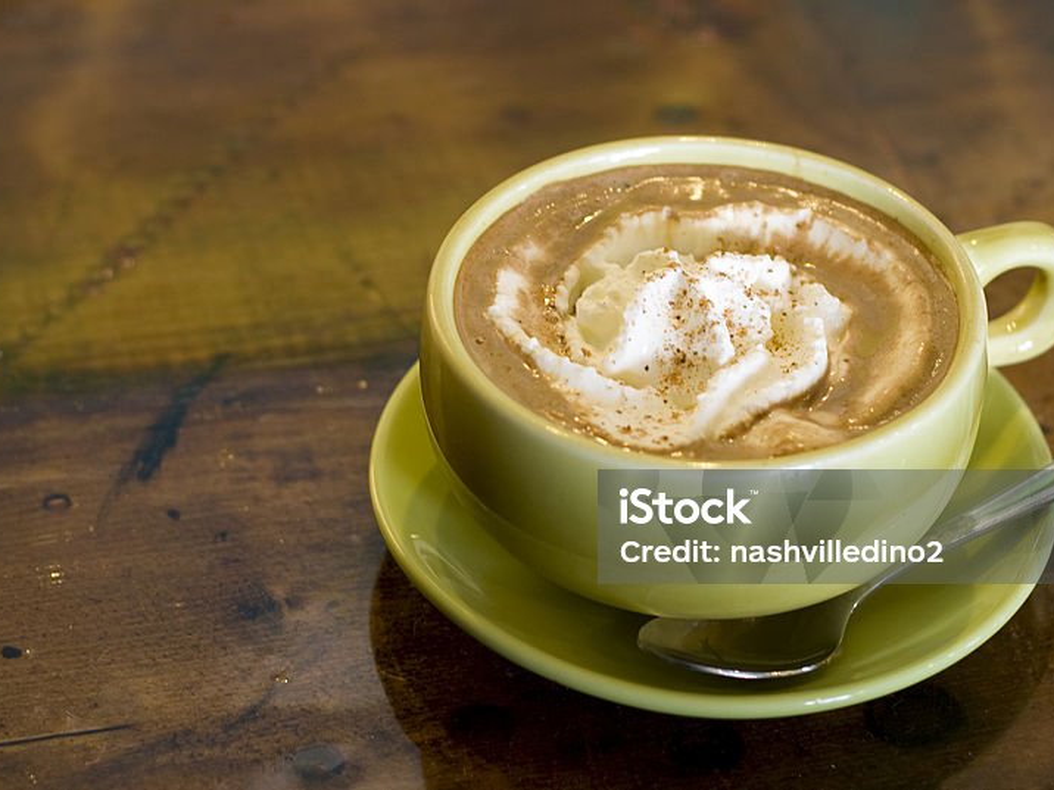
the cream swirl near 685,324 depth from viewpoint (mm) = 490
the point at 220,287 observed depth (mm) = 597
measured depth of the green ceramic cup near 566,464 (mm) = 451
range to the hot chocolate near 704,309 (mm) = 491
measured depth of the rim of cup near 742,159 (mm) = 534
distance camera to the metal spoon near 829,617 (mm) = 475
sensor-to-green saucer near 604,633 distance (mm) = 477
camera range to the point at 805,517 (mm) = 450
